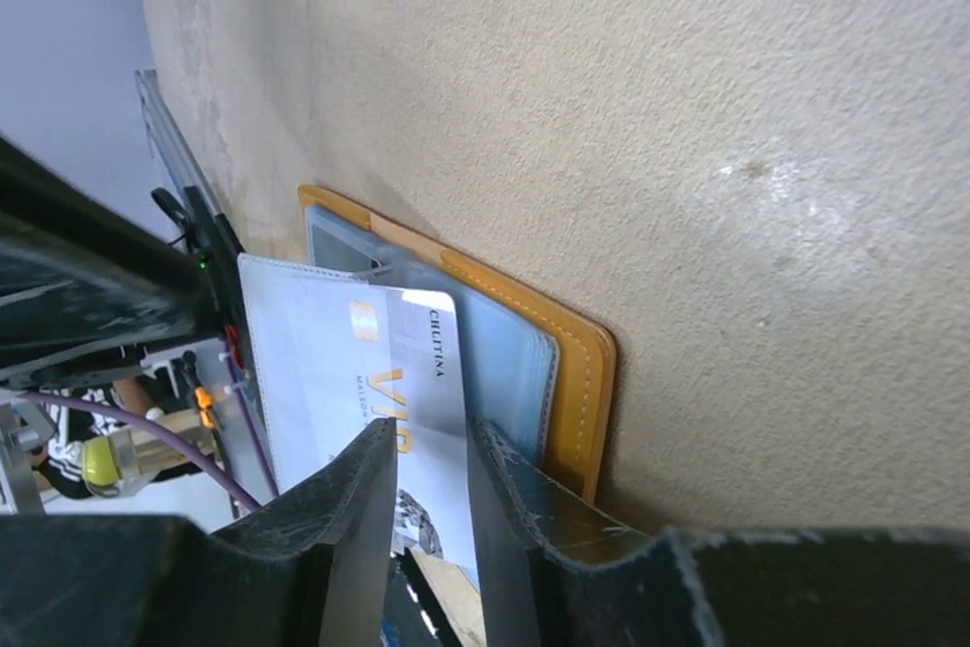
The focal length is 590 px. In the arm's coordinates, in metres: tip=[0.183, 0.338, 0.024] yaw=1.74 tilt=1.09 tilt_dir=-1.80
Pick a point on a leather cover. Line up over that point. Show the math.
Leather cover: pixel (588, 363)
Going straight down, the gripper lands at: (445, 430)
Gap right in the image ≈ 0.037 m
Gap up in the image ≈ 0.035 m
Image right, in the arm's axes = (cos(yaw), sin(yaw)) = (cos(1.74), sin(1.74)) = (-0.168, 0.986)
Image up, in the arm's axes = (-sin(yaw), cos(yaw)) = (-0.986, -0.168)
Move = gap right * image right + gap up * image up = 0.037 * (-0.168, 0.986) + 0.035 * (-0.986, -0.168) = (-0.041, 0.031) m
New position = tip + move = (0.183, 0.338) + (-0.041, 0.031) = (0.142, 0.369) m
Distance to move = sqrt((-0.041)^2 + 0.031^2) = 0.051 m
Lined up before moving (within 0.02 m)? 0.051 >= 0.02, so no
